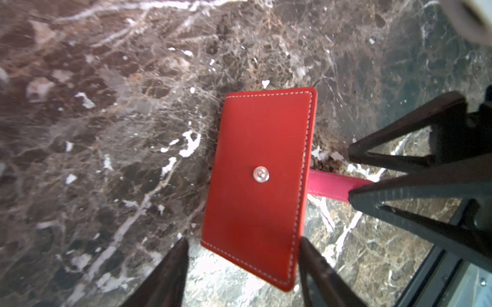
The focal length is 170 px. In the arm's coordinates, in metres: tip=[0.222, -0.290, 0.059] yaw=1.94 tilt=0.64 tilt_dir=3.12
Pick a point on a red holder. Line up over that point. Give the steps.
Red holder: pixel (255, 138)
Spot straight below the gripper: (234, 240)
Offset right in the image ≈ 0.014 m
Offset up in the image ≈ 0.059 m
Image right, in the arm's axes = (cos(yaw), sin(yaw)) = (cos(1.94), sin(1.94)) = (-0.361, 0.933)
Image up, in the arm's axes = (-sin(yaw), cos(yaw)) = (-0.933, -0.361)
Move = offset right × image right + offset up × image up = 0.014 × (-0.361, 0.933) + 0.059 × (-0.933, -0.361) = (-0.060, -0.008) m
Goal = tip + move = (0.222, -0.290) + (-0.060, -0.008) = (0.162, -0.298) m
Distance to move = √((-0.060)² + (-0.008)²) = 0.061 m
Already lined up (within 0.02 m)? 0.061 ≥ 0.02, so no
